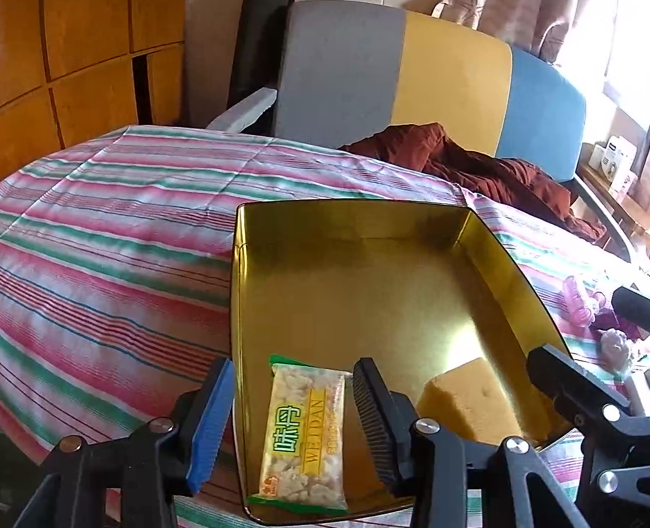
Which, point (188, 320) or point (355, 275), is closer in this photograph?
point (188, 320)

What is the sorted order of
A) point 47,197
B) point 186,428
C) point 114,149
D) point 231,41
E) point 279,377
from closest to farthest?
point 186,428 → point 279,377 → point 47,197 → point 114,149 → point 231,41

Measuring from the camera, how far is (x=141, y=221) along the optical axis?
35.0cm

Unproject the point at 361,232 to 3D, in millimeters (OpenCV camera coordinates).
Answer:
(42, -36, 359)

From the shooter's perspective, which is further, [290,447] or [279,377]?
[279,377]

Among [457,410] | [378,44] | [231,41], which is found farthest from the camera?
[231,41]

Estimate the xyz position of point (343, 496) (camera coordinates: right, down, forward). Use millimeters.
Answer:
(15, 139, 154)

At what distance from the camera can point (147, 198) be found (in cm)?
38.8

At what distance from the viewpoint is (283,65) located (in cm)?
89.8

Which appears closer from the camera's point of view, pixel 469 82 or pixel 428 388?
pixel 428 388

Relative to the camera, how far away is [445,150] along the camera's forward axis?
650 millimetres

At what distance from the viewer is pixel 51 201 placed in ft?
1.20

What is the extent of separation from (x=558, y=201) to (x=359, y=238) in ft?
1.92

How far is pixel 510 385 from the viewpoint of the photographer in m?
0.25

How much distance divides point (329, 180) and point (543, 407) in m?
0.40

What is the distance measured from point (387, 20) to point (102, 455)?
1.15 metres

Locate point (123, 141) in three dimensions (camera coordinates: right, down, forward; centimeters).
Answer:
(-41.1, -26.3, 52.7)

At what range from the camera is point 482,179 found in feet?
1.95

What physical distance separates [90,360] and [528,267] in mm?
528

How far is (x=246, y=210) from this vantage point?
1.014ft

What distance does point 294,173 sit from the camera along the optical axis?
46.6 centimetres

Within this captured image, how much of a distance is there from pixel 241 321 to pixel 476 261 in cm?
27.5

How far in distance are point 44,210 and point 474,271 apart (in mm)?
625
